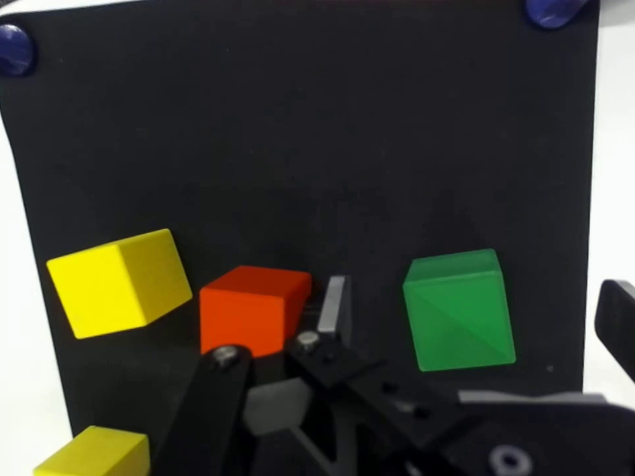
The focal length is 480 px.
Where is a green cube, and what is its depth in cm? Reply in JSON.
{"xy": [456, 301], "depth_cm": 23.8}
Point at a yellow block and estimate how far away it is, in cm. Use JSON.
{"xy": [121, 279], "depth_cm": 26.8}
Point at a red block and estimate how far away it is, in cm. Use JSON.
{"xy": [253, 299], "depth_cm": 25.8}
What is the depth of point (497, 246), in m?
0.286
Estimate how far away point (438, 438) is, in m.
0.081
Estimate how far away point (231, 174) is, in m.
0.301
